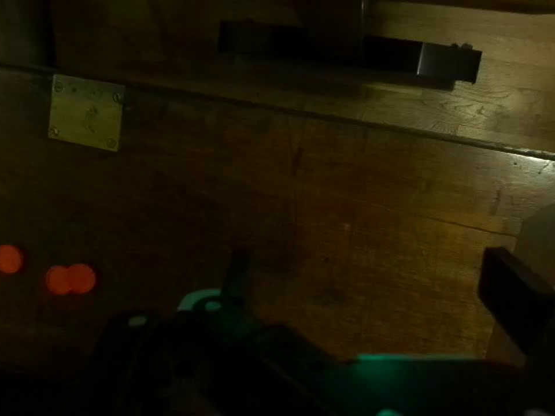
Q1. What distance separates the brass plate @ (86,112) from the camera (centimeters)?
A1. The depth of the brass plate @ (86,112) is 43.6 cm.

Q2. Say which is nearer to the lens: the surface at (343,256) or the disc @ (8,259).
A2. From the camera's viewpoint, the closer of the surface at (343,256) and the disc @ (8,259) is the surface at (343,256).

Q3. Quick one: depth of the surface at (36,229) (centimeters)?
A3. The z-distance from the camera to the surface at (36,229) is 46.9 cm.

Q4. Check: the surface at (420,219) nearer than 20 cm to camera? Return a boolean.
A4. False

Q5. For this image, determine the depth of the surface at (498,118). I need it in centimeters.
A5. The distance from the camera to the surface at (498,118) is 99.6 cm.

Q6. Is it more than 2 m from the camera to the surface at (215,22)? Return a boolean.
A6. False

